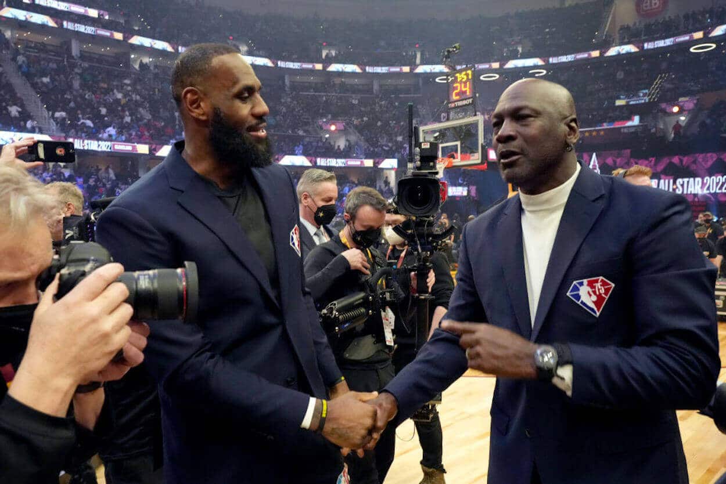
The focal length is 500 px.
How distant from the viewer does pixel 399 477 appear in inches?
135

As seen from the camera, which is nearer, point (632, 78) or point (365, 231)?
point (365, 231)

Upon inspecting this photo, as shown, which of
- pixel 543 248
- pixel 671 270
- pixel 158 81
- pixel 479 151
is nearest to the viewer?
pixel 671 270

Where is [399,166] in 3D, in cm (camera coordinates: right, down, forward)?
(184, -382, 2541)

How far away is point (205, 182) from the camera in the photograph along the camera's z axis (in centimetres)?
155

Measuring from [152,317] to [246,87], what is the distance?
926 mm

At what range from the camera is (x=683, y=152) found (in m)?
18.8

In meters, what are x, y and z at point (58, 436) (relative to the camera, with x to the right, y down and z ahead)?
(-0.49, 0.31, 0.81)

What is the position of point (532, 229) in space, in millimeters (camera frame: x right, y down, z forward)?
(539, -40, 1592)

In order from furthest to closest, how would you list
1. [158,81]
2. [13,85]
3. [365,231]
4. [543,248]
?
1. [158,81]
2. [13,85]
3. [365,231]
4. [543,248]

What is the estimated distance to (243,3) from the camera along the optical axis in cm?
2950

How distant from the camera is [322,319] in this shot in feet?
7.61

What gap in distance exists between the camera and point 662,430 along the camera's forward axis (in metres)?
1.32

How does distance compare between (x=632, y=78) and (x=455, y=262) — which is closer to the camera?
(x=455, y=262)

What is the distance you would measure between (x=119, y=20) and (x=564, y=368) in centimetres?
2638

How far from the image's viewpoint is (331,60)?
92.0ft

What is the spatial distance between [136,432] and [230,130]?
5.33 ft

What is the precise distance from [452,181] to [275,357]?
75.6ft

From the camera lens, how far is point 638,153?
19953 millimetres

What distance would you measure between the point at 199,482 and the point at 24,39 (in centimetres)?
2446

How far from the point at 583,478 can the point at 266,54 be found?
96.7ft

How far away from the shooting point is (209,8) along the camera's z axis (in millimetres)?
26922

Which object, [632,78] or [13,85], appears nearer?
[13,85]
